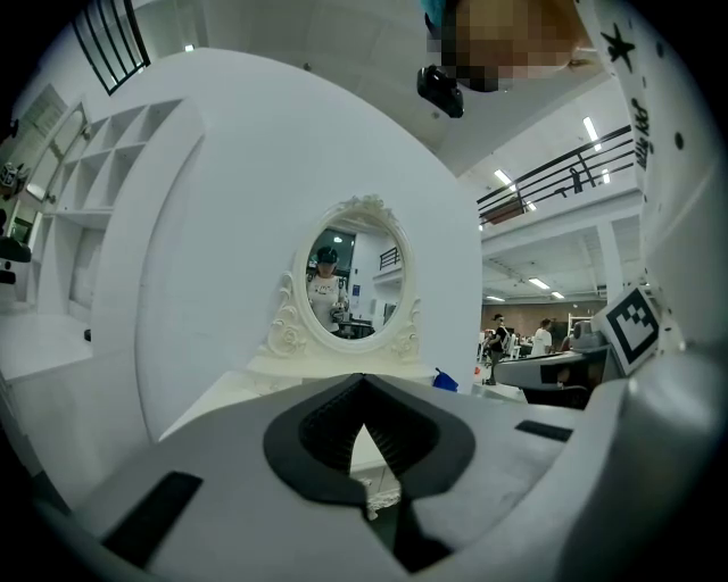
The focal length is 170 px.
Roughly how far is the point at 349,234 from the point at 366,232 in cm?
8.5

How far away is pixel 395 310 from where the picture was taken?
79.4cm

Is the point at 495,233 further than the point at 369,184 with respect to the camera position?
Yes

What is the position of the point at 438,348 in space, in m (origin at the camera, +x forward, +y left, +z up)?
(0.850, -0.405, -0.305)

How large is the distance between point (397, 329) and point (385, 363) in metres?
0.16

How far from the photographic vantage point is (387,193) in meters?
0.82

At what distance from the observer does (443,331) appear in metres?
0.87

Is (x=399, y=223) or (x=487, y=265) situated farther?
(x=487, y=265)

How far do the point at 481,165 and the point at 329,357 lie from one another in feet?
20.48

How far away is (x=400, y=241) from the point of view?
0.80 metres

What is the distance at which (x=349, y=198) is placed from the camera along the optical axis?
720mm

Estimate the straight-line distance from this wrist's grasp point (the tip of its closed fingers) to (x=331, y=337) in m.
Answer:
0.59

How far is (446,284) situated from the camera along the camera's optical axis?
0.91 meters

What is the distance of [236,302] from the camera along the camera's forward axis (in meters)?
0.57

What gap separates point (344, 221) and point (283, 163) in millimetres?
418

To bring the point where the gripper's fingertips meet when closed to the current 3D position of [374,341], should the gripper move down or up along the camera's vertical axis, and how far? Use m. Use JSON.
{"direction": "down", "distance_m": 0.165}

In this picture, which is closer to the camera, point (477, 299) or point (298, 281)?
point (298, 281)

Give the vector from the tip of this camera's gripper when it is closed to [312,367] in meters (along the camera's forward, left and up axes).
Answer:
(0.456, 0.186, -0.217)

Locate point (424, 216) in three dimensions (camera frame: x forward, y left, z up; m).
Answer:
(0.899, -0.353, 0.427)

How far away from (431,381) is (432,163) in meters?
1.37

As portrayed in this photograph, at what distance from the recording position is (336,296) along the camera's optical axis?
0.71m

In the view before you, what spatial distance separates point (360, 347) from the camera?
0.70 meters

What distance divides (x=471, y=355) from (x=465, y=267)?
1.872ft

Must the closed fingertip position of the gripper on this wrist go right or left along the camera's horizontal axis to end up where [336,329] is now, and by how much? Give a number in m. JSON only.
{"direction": "left", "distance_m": 0.117}

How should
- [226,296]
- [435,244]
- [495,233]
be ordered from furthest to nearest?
[495,233] > [435,244] > [226,296]

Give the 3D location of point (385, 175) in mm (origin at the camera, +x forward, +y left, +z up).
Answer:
(832, -123, 636)

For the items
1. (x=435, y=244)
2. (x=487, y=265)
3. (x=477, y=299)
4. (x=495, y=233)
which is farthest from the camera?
(x=487, y=265)
